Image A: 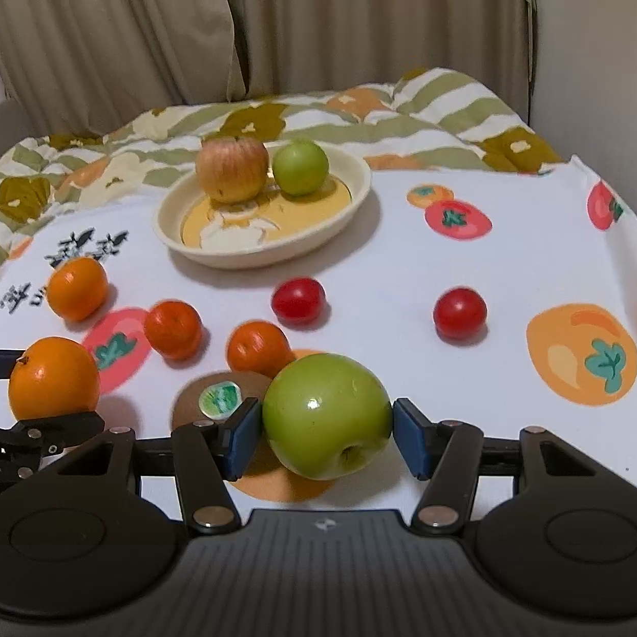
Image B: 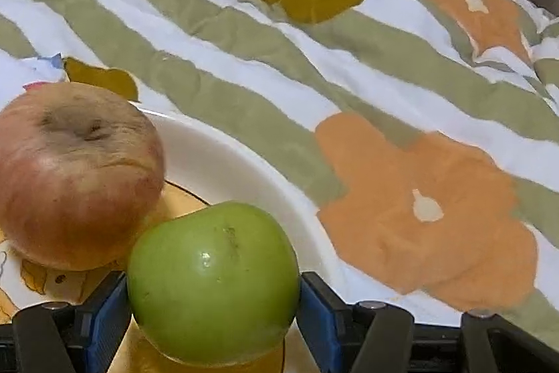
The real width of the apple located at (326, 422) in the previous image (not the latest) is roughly 4.5 centimeters.
